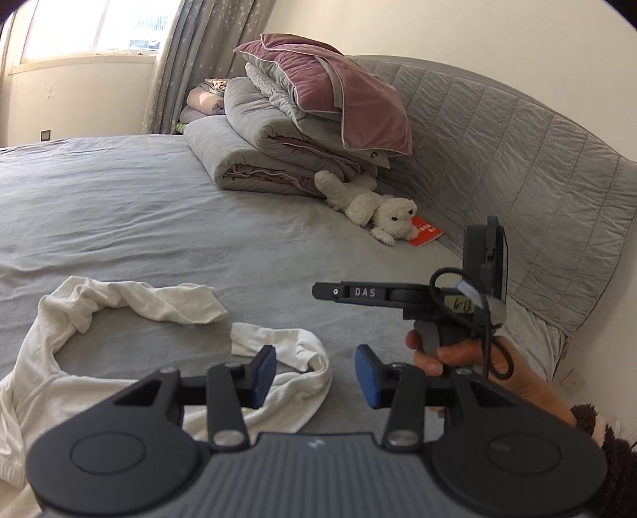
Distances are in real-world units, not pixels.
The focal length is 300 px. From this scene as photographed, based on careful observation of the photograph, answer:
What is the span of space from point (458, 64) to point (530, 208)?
2.213 feet

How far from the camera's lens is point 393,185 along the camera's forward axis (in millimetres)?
1069

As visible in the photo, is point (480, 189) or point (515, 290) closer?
point (515, 290)

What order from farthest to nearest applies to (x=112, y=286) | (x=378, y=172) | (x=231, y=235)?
(x=378, y=172) > (x=231, y=235) > (x=112, y=286)

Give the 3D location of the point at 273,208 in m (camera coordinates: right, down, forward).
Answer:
(-0.114, -0.192, 0.765)

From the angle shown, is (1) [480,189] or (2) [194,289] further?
(1) [480,189]

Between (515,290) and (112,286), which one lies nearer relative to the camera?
(112,286)

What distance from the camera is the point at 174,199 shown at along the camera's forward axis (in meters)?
0.655

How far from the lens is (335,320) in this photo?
46.9 centimetres

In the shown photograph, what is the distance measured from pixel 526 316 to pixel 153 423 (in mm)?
873

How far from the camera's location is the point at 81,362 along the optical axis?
0.253 metres

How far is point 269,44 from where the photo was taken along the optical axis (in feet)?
2.482

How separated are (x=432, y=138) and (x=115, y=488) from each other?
3.835 ft

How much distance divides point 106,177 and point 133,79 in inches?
67.57

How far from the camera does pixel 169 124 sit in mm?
1874

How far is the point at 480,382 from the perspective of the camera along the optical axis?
83 millimetres

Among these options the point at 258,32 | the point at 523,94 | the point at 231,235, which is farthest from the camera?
the point at 258,32

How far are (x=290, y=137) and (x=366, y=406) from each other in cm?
71.4

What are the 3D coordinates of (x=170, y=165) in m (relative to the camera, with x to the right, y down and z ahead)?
(-0.491, -0.388, 0.860)

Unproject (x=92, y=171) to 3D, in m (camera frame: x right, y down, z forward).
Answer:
(-0.674, -0.329, 0.662)

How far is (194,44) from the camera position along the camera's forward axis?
155.3 cm

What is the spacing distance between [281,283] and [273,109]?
633mm

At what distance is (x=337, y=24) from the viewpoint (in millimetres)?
1279
